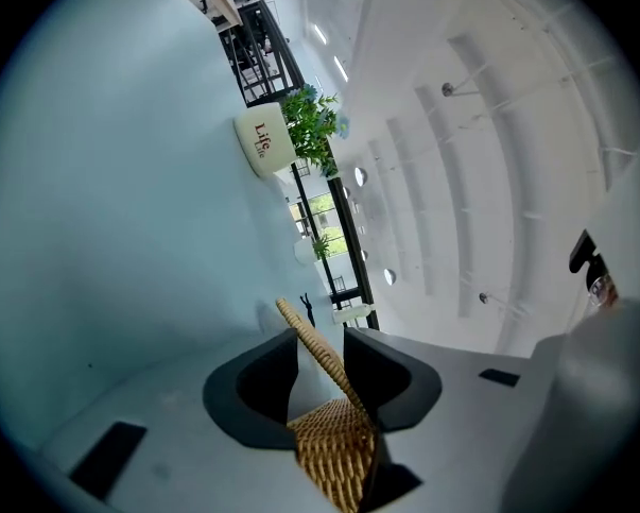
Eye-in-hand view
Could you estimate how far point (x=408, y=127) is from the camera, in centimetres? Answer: 303.8cm
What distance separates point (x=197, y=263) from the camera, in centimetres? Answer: 9.1cm
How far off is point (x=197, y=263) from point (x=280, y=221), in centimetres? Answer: 26.1cm
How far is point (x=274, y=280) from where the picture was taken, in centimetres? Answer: 21.8cm
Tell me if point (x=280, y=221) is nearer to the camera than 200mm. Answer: nope
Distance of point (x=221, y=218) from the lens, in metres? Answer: 0.133m
